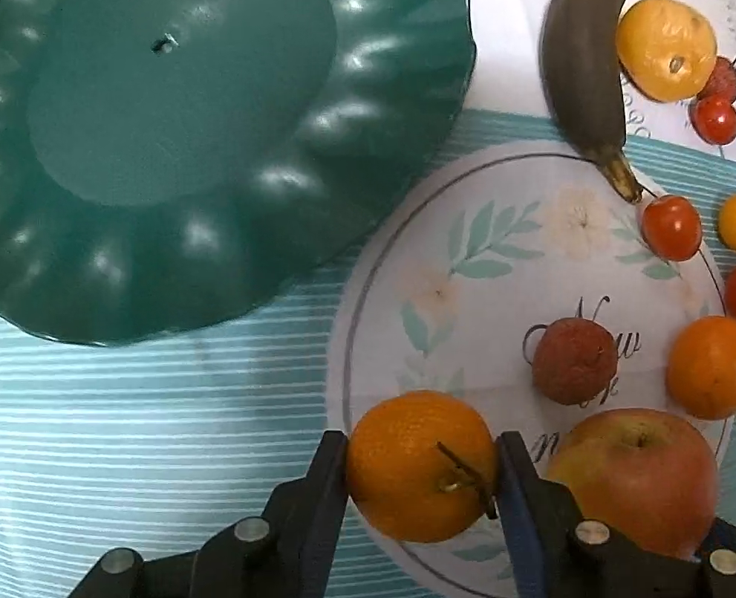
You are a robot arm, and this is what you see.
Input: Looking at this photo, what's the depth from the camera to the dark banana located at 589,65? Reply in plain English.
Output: The camera sees the dark banana located at 589,65 at a depth of 15.4 centimetres.
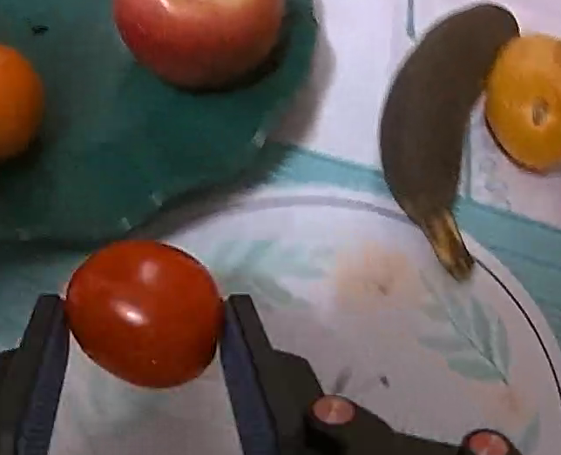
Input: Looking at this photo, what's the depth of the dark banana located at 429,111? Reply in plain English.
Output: The camera sees the dark banana located at 429,111 at a depth of 19.4 centimetres.
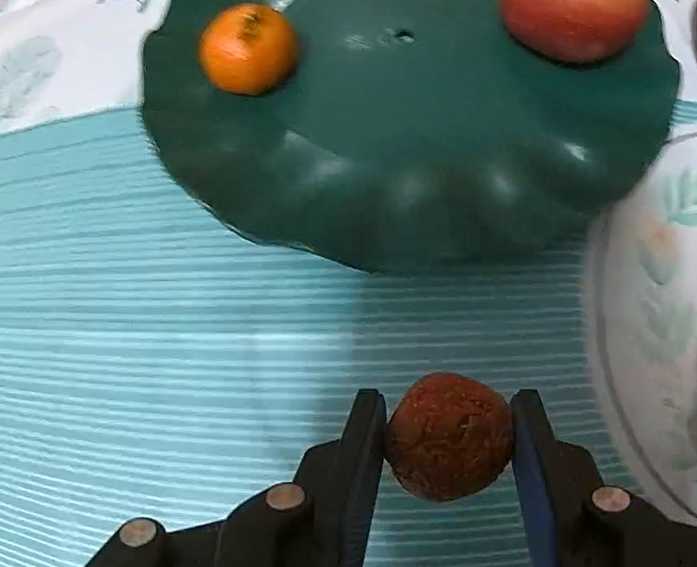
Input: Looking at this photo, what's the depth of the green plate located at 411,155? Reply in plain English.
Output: The camera sees the green plate located at 411,155 at a depth of 18.6 centimetres.
